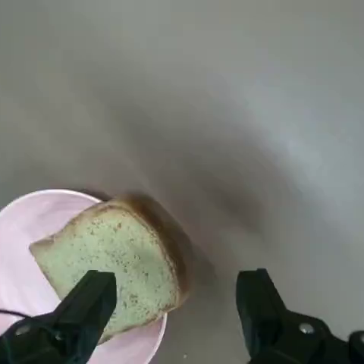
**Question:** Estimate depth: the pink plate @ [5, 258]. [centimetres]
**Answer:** 30.2

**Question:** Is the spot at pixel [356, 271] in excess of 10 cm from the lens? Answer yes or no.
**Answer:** Yes

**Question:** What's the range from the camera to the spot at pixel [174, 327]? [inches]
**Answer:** 11.4

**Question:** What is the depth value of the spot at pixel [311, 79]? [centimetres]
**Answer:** 23.5

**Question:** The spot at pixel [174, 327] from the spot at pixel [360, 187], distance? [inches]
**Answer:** 8.5

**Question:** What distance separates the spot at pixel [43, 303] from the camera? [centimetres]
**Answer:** 31.1

